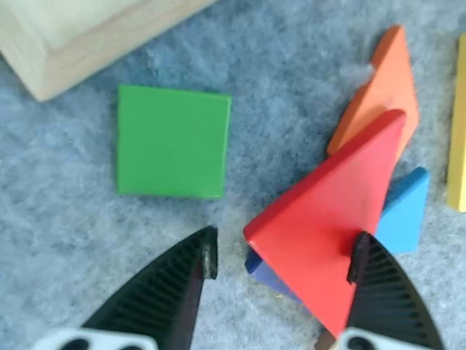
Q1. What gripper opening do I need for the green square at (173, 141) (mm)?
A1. 34 millimeters

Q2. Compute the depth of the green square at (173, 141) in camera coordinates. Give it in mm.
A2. 105 millimeters

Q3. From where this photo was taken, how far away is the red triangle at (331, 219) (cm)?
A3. 10.9 centimeters

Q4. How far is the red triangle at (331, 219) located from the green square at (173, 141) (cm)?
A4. 5.8 centimeters

